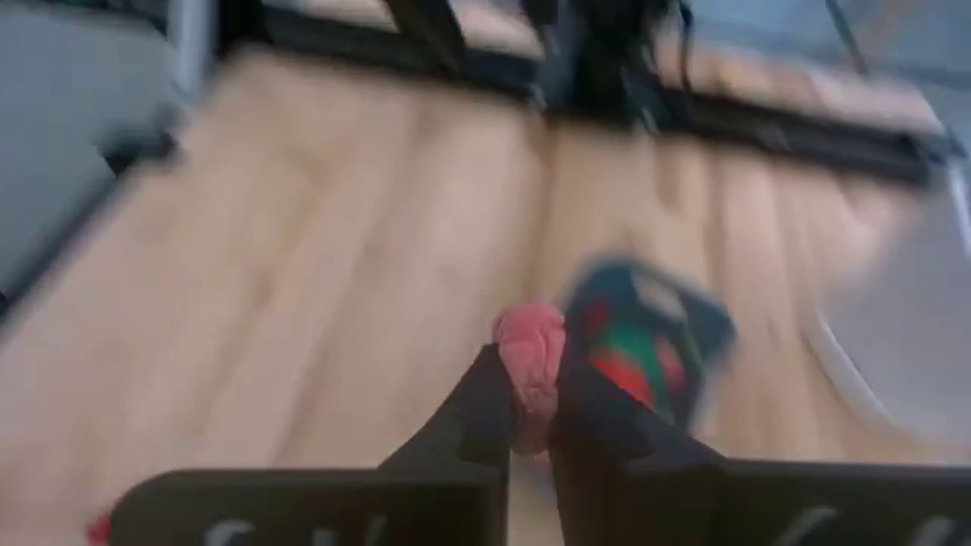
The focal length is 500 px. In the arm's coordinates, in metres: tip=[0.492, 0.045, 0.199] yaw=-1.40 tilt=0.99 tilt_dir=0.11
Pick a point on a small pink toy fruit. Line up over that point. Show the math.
Small pink toy fruit: pixel (530, 352)
Spot straight below the gripper: (529, 360)
Error right in the image ~ -0.002 m
Error up in the image ~ -0.004 m
Image right, in the arm's axes = (cos(yaw), sin(yaw)) = (cos(-1.40), sin(-1.40)) = (0.170, -0.985)
Image up, in the arm's axes = (-sin(yaw), cos(yaw)) = (0.985, 0.170)
Move = error right * image right + error up * image up = -0.002 * (0.170, -0.985) + (-0.004) * (0.985, 0.170) = (-0.004, 0.001) m
Goal = tip + move = (0.492, 0.045) + (-0.004, 0.001) = (0.488, 0.046) m
Distance to move = sqrt((-0.004)**2 + 0.001**2) = 0.004 m
Lined up before moving (within 0.02 m)? 0.004 < 0.02, so yes
